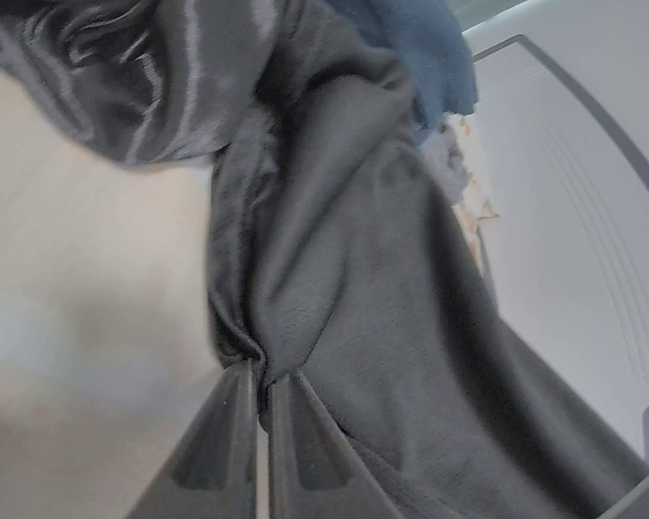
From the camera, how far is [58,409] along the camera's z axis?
0.156 feet

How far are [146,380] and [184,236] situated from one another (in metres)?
0.04

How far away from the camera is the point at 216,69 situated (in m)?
0.07

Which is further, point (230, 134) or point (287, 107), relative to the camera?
point (287, 107)

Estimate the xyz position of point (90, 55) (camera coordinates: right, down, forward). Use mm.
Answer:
(-65, -57, 58)

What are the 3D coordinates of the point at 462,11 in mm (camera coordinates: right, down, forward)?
(680, -1065, 1080)

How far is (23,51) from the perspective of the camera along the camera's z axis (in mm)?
42

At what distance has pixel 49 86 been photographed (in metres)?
0.05

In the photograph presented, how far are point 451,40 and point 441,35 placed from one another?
1.3 centimetres

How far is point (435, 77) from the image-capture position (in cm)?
22.1

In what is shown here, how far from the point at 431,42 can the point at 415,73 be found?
0.03 meters

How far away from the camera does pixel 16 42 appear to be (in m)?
0.04

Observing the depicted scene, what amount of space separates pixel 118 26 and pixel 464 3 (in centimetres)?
160.0

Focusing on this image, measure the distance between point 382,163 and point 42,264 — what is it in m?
0.14

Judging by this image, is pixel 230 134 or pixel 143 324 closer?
pixel 143 324

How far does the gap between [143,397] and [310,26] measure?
13.7cm

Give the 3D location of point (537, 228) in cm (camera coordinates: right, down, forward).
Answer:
(45.6, -5.0, 60.4)

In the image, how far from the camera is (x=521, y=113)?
2.435 ft

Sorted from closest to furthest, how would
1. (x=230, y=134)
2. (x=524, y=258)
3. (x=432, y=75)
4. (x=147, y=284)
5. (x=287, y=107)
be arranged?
(x=147, y=284) < (x=230, y=134) < (x=287, y=107) < (x=432, y=75) < (x=524, y=258)

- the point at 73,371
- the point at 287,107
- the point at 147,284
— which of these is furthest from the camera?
the point at 287,107

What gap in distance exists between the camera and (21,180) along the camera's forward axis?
47mm

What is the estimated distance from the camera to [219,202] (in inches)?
3.85
